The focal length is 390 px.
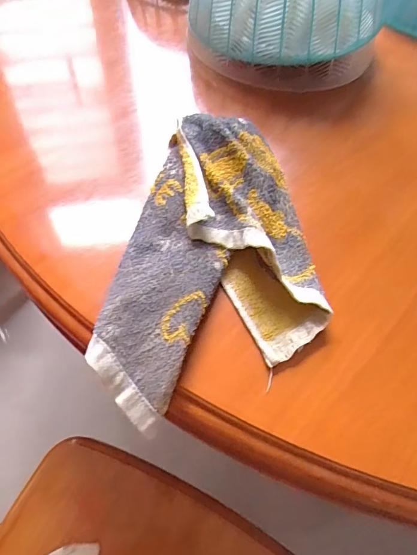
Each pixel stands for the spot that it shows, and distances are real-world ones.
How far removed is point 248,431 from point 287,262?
0.435ft

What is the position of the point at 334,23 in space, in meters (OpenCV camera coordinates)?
(0.135, -0.274, 0.415)

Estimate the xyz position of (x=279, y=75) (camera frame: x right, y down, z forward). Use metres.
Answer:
(0.083, -0.237, 0.452)

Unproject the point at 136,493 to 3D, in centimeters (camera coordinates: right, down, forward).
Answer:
(-9.3, 27.8, 49.6)

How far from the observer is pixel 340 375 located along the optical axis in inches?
10.48

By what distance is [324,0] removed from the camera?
398mm

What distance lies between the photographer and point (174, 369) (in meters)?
0.251

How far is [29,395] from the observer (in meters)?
1.124

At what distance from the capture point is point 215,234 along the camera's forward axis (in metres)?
0.309

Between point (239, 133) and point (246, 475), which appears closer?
point (239, 133)

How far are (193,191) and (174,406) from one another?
168 millimetres

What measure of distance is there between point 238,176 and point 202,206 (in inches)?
2.26

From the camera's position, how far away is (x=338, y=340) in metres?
0.280

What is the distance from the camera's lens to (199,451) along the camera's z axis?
1.074m

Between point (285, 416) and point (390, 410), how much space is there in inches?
2.77

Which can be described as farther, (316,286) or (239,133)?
(239,133)

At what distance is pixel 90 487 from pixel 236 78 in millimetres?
544

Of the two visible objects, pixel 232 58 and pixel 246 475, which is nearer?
pixel 232 58

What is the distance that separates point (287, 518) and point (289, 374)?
107.0 cm

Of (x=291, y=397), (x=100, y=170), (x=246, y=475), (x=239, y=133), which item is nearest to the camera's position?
(x=291, y=397)

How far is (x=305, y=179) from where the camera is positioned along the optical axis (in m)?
0.375

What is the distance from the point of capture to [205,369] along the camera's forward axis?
26.8 centimetres

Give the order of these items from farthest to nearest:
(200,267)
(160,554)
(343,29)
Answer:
(160,554)
(343,29)
(200,267)
